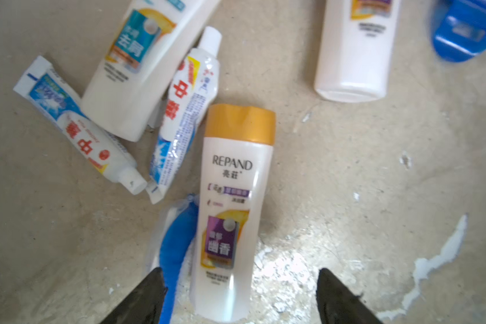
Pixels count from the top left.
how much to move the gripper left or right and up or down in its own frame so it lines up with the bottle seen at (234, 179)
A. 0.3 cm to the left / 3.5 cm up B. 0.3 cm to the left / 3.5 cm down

A

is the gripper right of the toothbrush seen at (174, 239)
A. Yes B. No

A

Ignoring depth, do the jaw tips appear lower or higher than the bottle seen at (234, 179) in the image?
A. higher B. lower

B

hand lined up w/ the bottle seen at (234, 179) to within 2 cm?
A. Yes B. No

B

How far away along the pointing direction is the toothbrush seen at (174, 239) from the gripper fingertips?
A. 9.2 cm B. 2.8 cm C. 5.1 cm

B

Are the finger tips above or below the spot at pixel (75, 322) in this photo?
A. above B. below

A

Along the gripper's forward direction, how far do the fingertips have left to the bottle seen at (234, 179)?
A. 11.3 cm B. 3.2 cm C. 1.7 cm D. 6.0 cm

B

